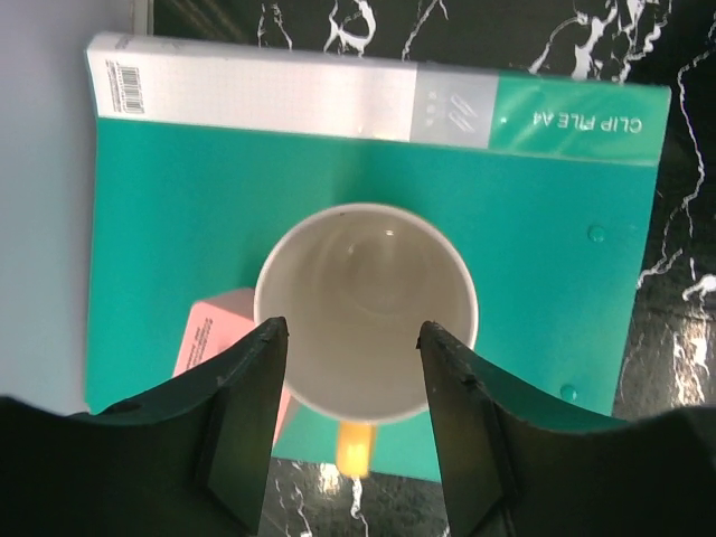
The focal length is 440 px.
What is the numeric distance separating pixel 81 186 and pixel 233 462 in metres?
0.246

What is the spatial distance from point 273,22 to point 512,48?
13.6cm

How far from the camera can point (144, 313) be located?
0.273 meters

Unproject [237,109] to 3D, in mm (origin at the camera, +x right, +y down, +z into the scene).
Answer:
(-69, -92, 245)

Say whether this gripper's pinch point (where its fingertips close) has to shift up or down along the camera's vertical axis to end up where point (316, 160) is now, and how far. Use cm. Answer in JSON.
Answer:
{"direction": "up", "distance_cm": 8.2}

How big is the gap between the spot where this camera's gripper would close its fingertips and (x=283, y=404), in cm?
7.6

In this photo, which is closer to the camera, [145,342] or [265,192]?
[265,192]

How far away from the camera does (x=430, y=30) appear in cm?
24.1

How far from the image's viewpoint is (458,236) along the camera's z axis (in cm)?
24.0

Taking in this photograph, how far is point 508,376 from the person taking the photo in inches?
3.78

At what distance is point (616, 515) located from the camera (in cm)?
4.5

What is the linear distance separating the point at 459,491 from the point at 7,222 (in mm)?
245

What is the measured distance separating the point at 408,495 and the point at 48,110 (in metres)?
0.308

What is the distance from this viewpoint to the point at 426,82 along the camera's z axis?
0.228 meters

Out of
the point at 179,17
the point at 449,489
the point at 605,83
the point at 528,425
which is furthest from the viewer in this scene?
the point at 179,17

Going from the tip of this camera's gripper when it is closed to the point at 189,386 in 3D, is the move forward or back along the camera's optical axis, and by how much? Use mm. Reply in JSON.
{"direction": "back", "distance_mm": 63}

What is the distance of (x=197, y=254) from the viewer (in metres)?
0.264

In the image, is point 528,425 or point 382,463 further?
point 382,463

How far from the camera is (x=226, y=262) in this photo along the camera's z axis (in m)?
0.262

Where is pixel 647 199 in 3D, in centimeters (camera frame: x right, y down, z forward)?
(14.6, -3.7, 21.9)

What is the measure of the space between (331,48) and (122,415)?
9.28 inches

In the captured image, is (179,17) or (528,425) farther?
(179,17)

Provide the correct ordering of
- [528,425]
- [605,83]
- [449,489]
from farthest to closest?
[605,83] → [449,489] → [528,425]

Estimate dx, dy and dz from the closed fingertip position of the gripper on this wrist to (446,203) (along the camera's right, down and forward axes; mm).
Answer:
(50, -57, 89)

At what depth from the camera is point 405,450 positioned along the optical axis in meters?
0.266

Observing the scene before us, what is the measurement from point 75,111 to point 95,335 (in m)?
0.138

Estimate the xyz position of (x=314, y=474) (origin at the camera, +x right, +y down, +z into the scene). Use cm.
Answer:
(-2.9, 13.0, 28.0)
